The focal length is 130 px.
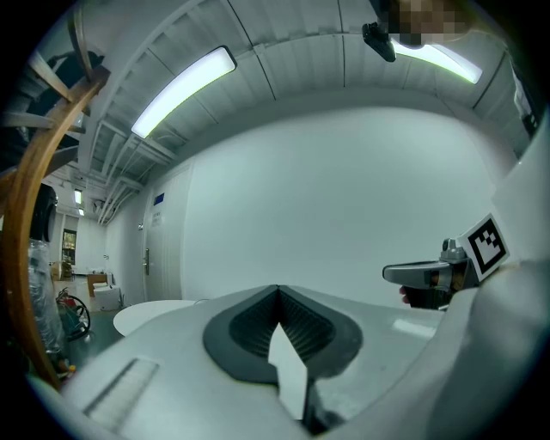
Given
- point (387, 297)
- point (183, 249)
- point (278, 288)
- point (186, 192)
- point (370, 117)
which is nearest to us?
point (278, 288)

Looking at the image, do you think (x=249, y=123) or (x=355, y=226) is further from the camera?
(x=249, y=123)

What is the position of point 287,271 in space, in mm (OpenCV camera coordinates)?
(62, 287, 679)

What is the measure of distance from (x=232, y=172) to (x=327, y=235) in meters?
0.797

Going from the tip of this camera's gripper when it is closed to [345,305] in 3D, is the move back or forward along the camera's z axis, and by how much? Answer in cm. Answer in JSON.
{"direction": "back", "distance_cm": 4.7}

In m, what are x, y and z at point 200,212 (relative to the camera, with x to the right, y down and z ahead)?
(-0.604, -0.055, 0.955)

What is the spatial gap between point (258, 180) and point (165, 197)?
3.894 feet

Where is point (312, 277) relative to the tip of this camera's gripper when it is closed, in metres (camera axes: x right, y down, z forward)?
(0.182, 0.249, 0.525)

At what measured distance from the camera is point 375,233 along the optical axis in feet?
1.888

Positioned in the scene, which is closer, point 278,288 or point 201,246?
point 278,288

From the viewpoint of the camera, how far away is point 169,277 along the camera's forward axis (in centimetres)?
96.4

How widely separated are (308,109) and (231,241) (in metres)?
1.169

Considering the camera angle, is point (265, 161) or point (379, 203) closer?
point (379, 203)

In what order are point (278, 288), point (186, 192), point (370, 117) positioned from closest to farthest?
point (278, 288)
point (370, 117)
point (186, 192)

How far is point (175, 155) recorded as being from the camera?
49.73 inches

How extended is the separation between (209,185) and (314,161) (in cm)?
82.7

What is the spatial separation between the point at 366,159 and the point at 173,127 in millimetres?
1909

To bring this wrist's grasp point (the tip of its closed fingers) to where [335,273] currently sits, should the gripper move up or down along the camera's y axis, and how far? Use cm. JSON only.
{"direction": "down", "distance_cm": 22.5}

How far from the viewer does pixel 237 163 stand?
3.056 feet

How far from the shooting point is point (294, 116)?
2.847ft

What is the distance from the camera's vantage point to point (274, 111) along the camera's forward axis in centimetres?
94.6

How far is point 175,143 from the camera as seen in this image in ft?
4.213

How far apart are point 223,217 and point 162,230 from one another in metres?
0.859

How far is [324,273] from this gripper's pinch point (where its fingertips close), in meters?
0.608

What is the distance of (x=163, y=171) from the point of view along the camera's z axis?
1342 mm

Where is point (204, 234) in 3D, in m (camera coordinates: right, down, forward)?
(-0.534, 0.111, 0.902)

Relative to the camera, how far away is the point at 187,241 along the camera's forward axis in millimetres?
948
